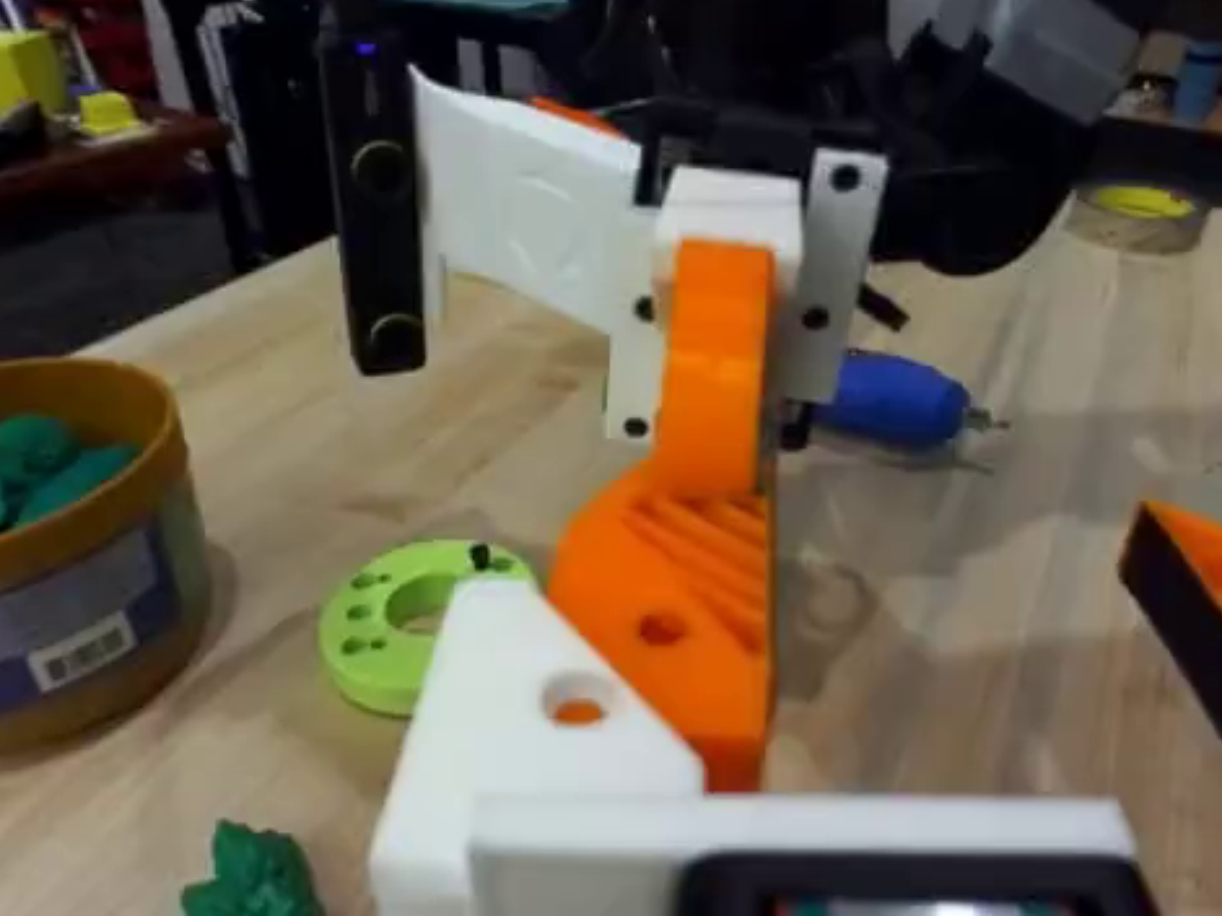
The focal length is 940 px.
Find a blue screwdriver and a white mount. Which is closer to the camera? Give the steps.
Blue screwdriver: pixel (898, 398), depth ~ 50.0 cm
White mount: pixel (535, 722), depth ~ 12.7 cm
Depths: 12.7 < 50.0
Closer: white mount
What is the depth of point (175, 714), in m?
0.363
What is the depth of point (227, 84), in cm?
239.7
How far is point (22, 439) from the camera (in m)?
0.373
